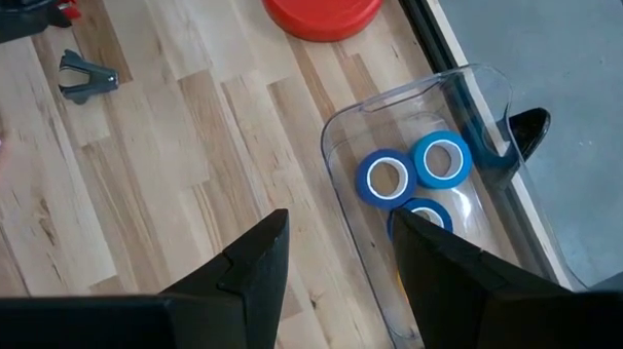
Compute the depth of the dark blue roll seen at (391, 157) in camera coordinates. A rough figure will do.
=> about 34 cm
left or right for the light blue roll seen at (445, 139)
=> right
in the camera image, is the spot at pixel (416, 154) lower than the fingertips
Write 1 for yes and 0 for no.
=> 0
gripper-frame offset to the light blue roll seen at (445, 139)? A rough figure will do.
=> 13 cm to the right, 4 cm down and 24 cm forward
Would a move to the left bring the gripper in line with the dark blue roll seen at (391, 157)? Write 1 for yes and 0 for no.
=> 0
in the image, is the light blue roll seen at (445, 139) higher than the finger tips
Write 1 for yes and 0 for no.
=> 1
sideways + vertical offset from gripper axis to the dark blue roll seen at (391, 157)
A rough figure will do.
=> 7 cm to the right and 6 cm down
